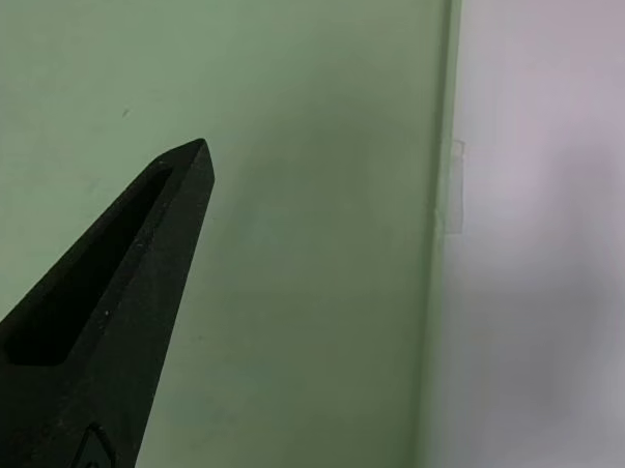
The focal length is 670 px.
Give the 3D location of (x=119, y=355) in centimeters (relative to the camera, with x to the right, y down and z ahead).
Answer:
(-2.3, 1.4, 8.6)

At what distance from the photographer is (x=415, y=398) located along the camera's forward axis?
0.196 metres

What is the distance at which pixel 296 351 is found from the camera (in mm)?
209

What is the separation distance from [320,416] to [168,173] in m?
0.115

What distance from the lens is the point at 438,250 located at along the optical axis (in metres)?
0.203

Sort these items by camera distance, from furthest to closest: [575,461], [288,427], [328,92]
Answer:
1. [328,92]
2. [288,427]
3. [575,461]

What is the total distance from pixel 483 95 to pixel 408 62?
1.09 inches

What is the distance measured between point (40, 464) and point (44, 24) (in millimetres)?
230

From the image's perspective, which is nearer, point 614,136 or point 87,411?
point 87,411

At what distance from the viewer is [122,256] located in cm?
9.7

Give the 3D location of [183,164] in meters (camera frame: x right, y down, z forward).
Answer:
(-0.020, -0.011, 0.112)

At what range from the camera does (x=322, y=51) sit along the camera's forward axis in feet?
0.752

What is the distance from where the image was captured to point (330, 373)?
0.672 feet

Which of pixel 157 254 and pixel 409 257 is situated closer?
pixel 157 254

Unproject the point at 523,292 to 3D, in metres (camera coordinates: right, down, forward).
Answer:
(0.063, 0.017, 0.195)

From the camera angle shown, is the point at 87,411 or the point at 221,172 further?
the point at 221,172

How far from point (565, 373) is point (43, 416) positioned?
0.153m

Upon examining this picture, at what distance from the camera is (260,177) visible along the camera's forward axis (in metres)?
0.225

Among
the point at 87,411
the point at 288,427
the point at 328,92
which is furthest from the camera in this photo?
the point at 328,92

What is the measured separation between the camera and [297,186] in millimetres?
221

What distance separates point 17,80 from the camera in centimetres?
26.0

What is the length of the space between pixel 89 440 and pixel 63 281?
0.021m

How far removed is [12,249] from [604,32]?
21.1 centimetres
